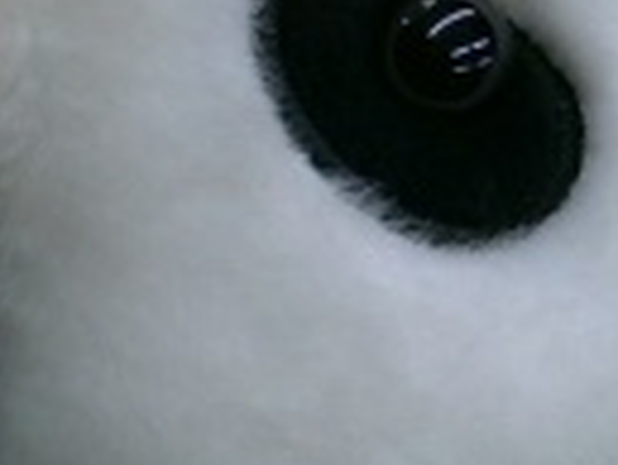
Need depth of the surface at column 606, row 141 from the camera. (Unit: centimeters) 8.0
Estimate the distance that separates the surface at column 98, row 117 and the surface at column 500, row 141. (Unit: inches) 1.3
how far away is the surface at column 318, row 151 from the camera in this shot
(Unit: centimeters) 8.2
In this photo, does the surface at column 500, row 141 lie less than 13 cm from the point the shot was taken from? Yes.
